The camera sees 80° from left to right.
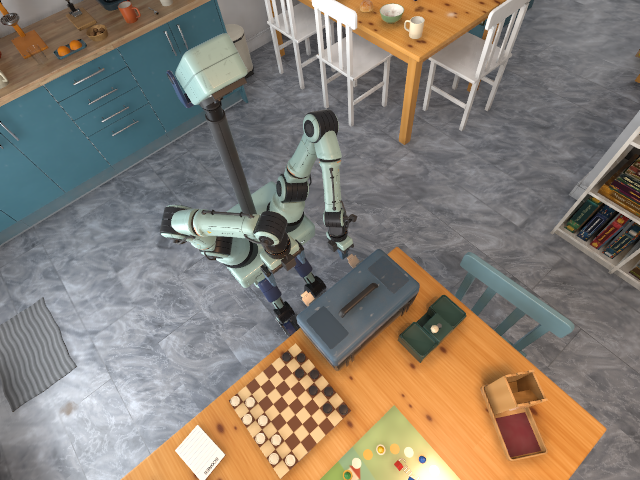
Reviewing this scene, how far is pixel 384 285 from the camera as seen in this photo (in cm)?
129.4

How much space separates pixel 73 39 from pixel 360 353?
2.487 metres

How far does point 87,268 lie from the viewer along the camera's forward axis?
8.335 ft

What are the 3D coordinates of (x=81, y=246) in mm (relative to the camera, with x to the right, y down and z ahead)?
(-1657, 45, 2636)

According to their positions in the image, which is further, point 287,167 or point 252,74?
point 252,74

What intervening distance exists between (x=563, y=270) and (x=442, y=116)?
143.2cm

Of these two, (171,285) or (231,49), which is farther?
(171,285)

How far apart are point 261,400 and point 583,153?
106.70 inches

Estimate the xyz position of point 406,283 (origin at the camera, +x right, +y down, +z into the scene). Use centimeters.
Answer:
(29.5, 14.8, 129.3)

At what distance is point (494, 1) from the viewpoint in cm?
238.2

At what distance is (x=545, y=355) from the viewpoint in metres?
2.010

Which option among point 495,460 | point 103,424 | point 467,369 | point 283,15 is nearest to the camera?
point 495,460

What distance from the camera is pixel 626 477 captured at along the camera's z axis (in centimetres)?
171.8

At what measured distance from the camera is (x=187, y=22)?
8.180 ft

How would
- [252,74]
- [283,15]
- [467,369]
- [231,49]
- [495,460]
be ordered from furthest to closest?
[252,74], [283,15], [467,369], [495,460], [231,49]

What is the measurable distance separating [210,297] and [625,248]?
7.778ft

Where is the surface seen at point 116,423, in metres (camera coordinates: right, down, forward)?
(-1.088, 0.981, 2.029)

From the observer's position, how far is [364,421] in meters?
1.253

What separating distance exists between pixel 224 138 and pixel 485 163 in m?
2.197

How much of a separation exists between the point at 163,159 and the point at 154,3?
41.64 inches

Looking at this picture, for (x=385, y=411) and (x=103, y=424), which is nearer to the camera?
(x=385, y=411)

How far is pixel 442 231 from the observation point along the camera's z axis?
244.2 cm

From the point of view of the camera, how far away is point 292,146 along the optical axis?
9.636 ft
